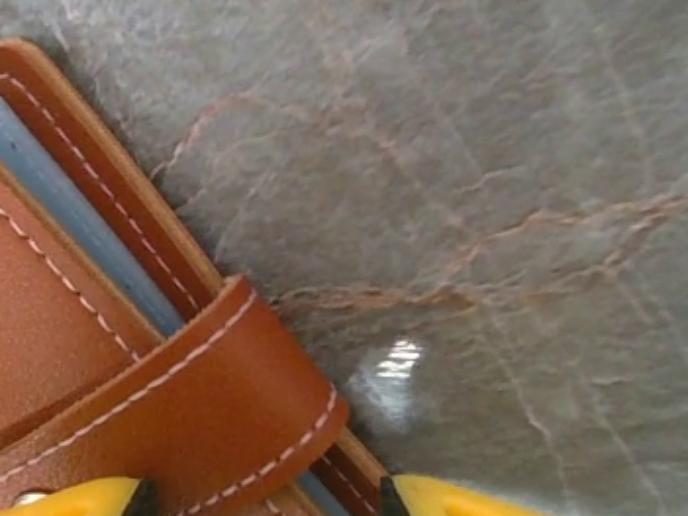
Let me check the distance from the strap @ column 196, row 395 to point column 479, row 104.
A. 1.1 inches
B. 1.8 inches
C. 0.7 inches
B
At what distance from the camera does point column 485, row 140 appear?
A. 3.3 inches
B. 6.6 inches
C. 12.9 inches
A
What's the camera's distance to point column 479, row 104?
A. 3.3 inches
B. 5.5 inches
A
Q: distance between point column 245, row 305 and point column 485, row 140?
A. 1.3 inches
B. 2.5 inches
A
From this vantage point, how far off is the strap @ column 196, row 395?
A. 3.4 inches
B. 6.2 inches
A
